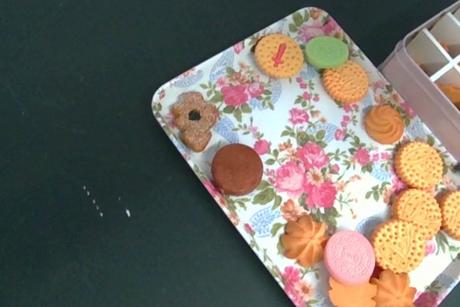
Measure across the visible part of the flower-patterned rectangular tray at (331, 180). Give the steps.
True span ≈ 29.7 cm
Opposite edges: (228, 49), (435, 306)
Span in the image = √((435 − 228)² + (306 − 49)²) = 330 px
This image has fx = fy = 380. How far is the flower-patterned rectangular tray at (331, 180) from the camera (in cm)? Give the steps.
Distance = focal length × true span / span in the image = 380 × 29.7 / 330 = 34.2 cm
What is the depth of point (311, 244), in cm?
31.8
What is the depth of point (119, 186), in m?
0.317
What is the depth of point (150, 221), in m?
0.313
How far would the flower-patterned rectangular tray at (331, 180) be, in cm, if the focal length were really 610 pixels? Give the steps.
Distance = focal length × true span / span in the image = 610 × 29.7 / 330 = 54.9 cm
